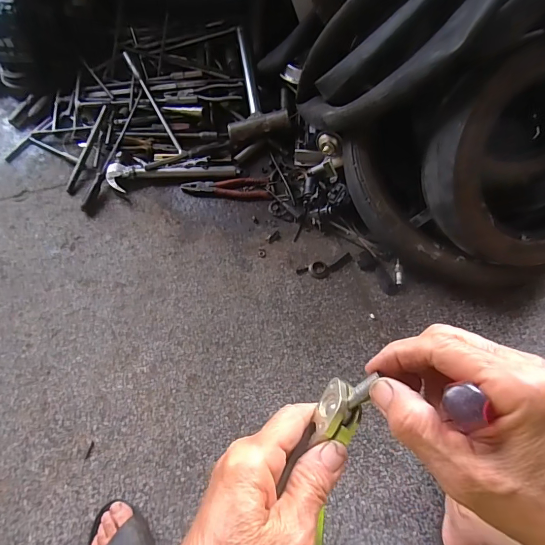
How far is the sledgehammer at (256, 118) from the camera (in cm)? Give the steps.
Edges: (241, 26), (230, 142)
Real size parallel to the image plane ≈ 28.7 cm
Size in pixels = √((241 - 230)² + (142 - 26)²) = 117 px
Focal length ≈ 380 px
Distance from the camera = focal length · real size / size in pixels = 380 · 28.7 / 117 = 93.2 cm
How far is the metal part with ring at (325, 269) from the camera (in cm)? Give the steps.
Edges: (296, 273), (352, 258)
Real size parallel to the image plane ≈ 11.8 cm
Size in pixels = √((352 - 296)² + (273 - 258)²) = 58 px
Distance from the camera = focal length · real size / size in pixels = 380 · 11.8 / 58 = 77.3 cm
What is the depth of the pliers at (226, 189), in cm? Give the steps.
Edges: (181, 189), (268, 189)
Real size parallel to the image plane ≈ 19.7 cm
Size in pixels = 268 - 181 = 87 px
Distance from the camera = focal length · real size / size in pixels = 380 · 19.7 / 87 = 86.0 cm
